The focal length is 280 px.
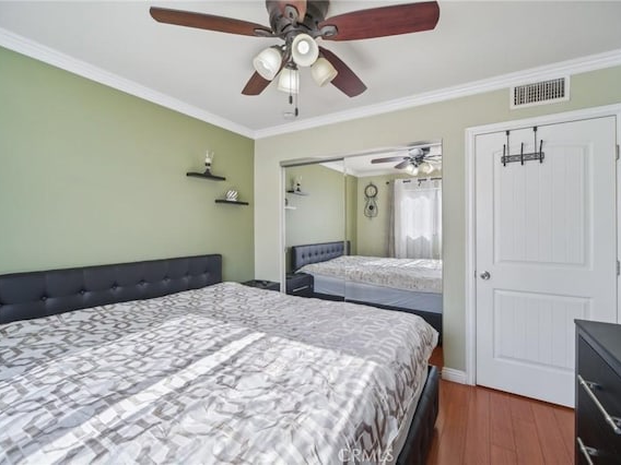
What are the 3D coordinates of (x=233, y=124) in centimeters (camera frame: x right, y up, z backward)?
(-89, 124, -327)

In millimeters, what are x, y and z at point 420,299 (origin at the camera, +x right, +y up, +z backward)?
(1061, -651, -2724)

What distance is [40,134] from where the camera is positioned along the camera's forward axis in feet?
6.29

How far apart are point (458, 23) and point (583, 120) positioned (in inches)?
49.4

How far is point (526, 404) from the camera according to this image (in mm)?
2174

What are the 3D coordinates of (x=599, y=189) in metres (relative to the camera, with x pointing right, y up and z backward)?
(2.06, 0.31, -2.01)

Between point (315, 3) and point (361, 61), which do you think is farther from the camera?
point (361, 61)

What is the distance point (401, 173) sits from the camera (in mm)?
2869

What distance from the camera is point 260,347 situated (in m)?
1.31

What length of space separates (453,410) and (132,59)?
3502 millimetres

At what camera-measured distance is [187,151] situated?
2817 millimetres

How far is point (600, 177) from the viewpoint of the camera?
2.01m

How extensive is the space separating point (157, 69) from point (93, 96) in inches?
21.0

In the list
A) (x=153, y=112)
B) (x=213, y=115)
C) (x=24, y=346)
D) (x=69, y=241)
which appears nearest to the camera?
(x=24, y=346)

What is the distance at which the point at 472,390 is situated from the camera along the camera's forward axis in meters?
2.37

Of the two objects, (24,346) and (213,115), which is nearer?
(24,346)

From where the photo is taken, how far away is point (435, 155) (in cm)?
260

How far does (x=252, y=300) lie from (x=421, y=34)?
2.17 metres

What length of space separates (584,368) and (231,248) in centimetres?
300

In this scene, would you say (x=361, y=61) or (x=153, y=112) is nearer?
(x=361, y=61)

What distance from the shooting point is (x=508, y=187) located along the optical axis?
230 cm

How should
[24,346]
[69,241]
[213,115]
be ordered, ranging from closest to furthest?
[24,346]
[69,241]
[213,115]

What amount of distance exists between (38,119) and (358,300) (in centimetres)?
302
